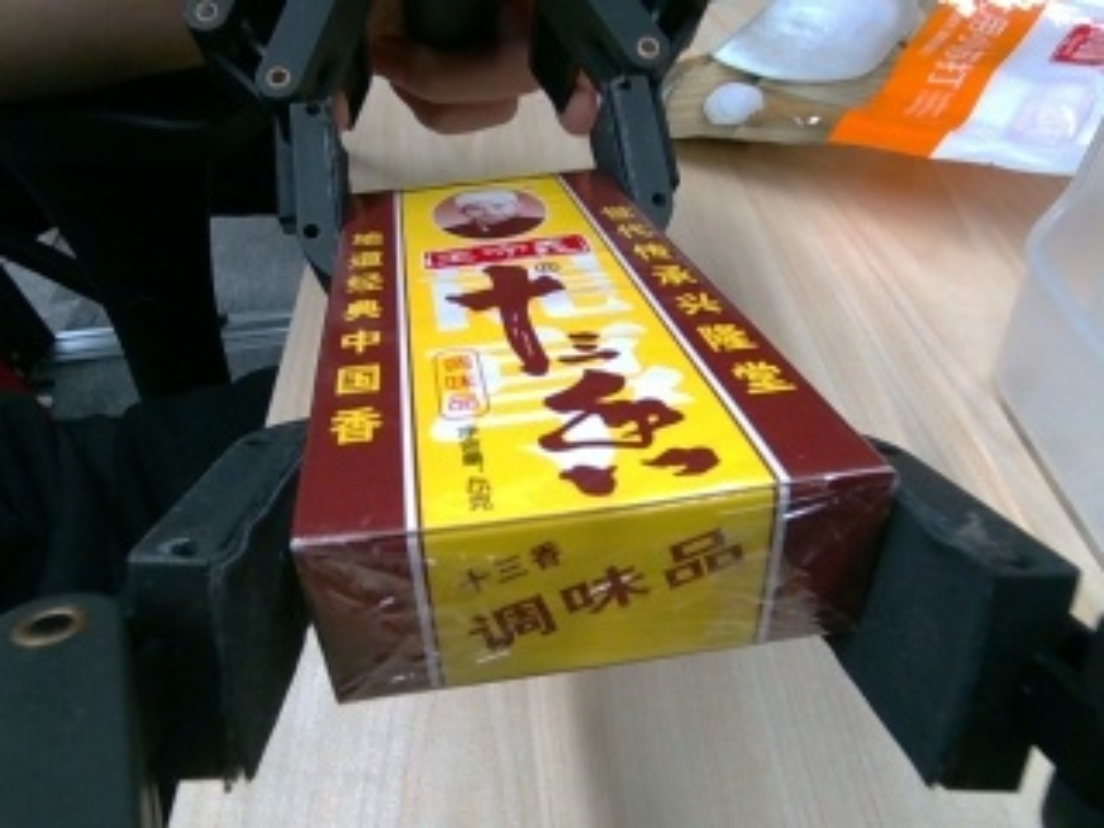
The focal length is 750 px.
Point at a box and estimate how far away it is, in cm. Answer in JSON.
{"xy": [595, 495], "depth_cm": 6.9}
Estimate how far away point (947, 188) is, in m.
0.295
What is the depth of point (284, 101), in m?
0.153
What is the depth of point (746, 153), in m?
0.332
